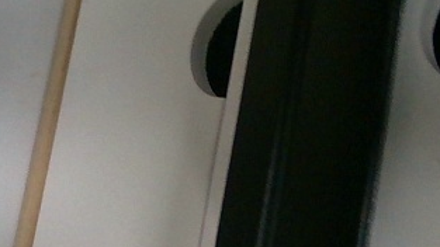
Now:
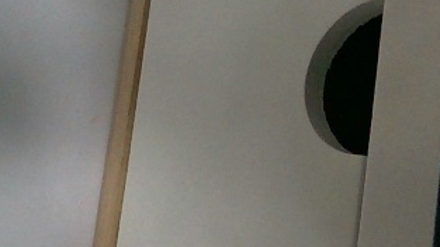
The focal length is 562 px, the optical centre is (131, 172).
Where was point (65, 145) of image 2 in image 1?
[9, 93]
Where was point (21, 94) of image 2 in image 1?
out of view
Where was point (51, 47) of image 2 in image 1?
[1, 10]
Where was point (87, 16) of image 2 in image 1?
out of view
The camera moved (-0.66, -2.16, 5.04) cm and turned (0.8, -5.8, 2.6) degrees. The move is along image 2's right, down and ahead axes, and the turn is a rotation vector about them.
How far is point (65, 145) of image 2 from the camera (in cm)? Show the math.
Same point in image 1: (9, 93)
Lens distortion: small
With the camera's turn undone = (9, 93) rotated by (-0.8, 5.8, -2.6) degrees = (64, 106)
Shift in y = 106 − 145 = -39 px
Pixels from centre = 106 − 172 = -66 px
Depth = (focal length × move down − pixels from centre × move ahead) ÷ shift = (562 × (-2.16) − (-66) × 5.04) ÷ (-39) = (-1213.92 − (-332.64)) ÷ (-39) = -881.28 ÷ (-39) = 22.6 cm
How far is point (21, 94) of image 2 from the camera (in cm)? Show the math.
Same point in image 1: out of view, so can't triangulate
Depth by eye ≈ 21.4 cm
